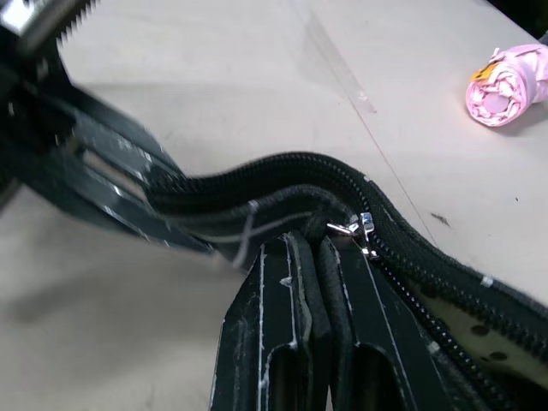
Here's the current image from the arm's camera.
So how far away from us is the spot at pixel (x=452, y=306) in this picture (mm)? About 70 mm from the camera.
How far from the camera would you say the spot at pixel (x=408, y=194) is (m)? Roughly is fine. Approximately 0.24 m.
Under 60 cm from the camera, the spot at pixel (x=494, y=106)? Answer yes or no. yes
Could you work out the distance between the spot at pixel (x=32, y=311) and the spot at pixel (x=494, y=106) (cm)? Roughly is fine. The distance is about 37 cm.
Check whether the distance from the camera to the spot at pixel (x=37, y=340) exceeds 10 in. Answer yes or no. no
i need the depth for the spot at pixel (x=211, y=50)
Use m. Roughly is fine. 0.29 m, roughly.
